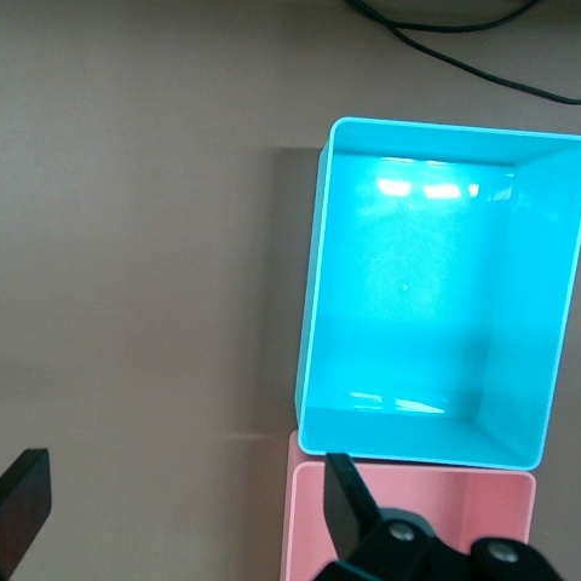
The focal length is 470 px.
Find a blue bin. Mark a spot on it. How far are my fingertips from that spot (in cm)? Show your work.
Where the fingertips would meet: pixel (191, 462), depth ≈ 16.4 cm
Blue bin: pixel (437, 304), depth ≈ 54.3 cm
Forward = object depth - fingertip depth = 54.3 - 16.4 = 37.9 cm
Right of the fingertips ≈ 26.1 cm
Down from the fingertips ≈ -4.6 cm
Total distance = √(forward² + right² + down²) = √(37.9² + 26.1² + (-4.6)²) = 46.2 cm
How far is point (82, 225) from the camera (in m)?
0.534
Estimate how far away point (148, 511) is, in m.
0.577
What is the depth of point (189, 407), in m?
0.560
